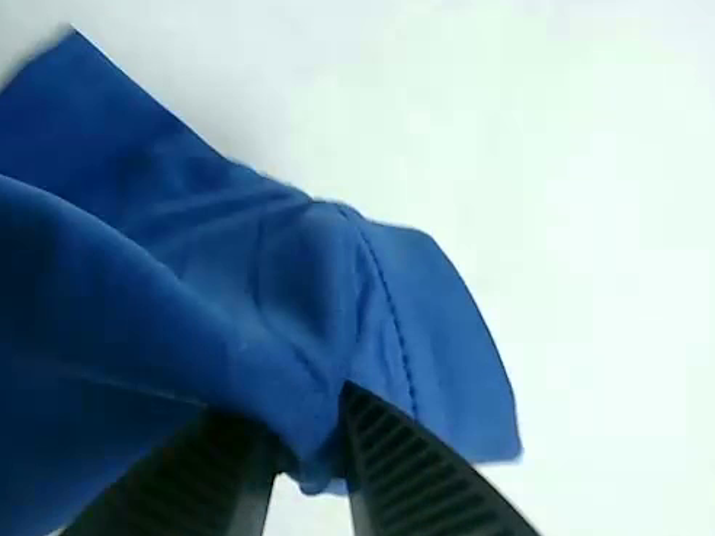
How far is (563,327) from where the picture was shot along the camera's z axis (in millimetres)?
282

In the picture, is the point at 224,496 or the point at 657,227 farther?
the point at 657,227

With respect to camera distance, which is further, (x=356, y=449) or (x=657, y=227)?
(x=657, y=227)

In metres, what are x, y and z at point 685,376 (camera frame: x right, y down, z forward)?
(0.145, 0.048, 0.291)

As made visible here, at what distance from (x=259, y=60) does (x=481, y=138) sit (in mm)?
97

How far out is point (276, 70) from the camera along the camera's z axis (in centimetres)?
26.5

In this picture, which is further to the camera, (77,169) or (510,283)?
(510,283)

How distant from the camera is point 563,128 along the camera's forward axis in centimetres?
28.6

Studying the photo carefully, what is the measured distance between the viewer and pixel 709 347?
11.56 inches

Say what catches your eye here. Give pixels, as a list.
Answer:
- blue shirt [92,313]

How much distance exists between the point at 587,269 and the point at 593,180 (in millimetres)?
38

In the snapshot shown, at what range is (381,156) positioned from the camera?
0.889ft

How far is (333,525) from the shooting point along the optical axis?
26.0 cm

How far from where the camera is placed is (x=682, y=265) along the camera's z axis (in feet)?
0.96

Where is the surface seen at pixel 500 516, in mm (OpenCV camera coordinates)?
(20, 35, 92)

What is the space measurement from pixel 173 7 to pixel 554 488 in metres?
0.25

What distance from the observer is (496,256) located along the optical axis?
0.912 ft

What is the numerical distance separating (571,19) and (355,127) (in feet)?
0.35
